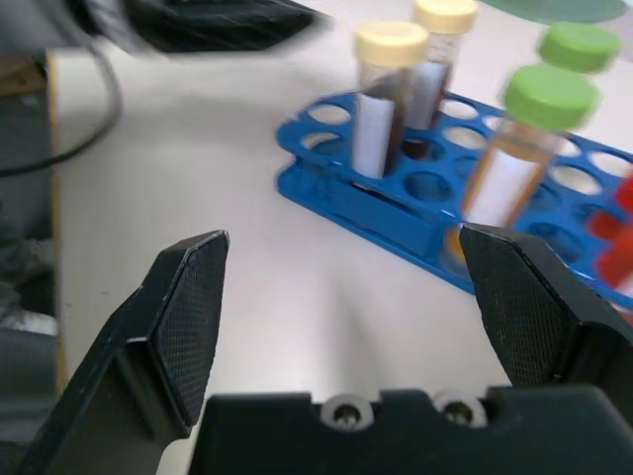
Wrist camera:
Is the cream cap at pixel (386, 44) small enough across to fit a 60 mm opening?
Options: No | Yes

Yes

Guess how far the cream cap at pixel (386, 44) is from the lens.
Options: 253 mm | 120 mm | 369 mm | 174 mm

174 mm

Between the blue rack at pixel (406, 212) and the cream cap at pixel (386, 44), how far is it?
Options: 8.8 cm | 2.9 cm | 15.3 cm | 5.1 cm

8.8 cm

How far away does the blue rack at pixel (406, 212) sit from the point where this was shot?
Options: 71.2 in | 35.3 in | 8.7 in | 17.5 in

8.7 in

